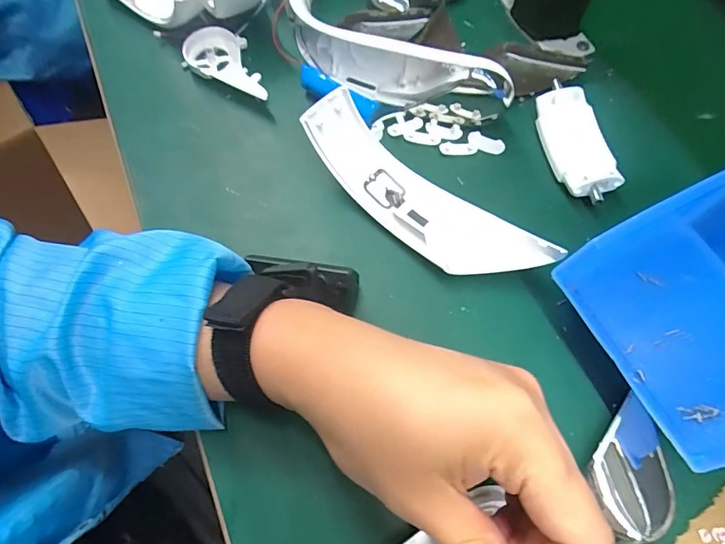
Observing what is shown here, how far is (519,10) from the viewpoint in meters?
0.380

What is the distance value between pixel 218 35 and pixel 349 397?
0.323 m

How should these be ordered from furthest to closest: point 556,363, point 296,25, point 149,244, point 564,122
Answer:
point 296,25 → point 564,122 → point 556,363 → point 149,244

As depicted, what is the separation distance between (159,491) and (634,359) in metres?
0.375

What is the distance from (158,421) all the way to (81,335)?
0.189 ft

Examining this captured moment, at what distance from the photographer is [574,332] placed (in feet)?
0.916

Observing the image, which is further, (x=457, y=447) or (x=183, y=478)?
(x=183, y=478)

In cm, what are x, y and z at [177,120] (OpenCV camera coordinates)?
(-14.2, -11.6, 34.1)

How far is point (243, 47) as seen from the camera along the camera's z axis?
35.8 cm

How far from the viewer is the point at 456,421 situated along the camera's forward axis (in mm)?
156

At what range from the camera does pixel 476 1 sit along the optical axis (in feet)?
1.281

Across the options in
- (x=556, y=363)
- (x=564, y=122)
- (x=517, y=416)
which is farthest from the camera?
(x=564, y=122)

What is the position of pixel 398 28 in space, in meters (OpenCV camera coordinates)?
(0.030, -0.206, 0.377)

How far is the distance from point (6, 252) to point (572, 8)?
436 mm

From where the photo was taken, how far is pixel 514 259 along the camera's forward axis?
0.274 m

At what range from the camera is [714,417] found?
0.837ft

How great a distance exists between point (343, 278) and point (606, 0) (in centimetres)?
31.0

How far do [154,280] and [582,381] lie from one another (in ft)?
0.816

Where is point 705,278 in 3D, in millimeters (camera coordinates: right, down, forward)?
(222, 4, 288)

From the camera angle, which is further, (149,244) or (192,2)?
(192,2)

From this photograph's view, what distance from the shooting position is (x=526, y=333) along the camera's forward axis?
0.913ft

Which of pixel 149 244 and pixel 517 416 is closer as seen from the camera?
pixel 517 416

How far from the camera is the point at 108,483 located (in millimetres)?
287
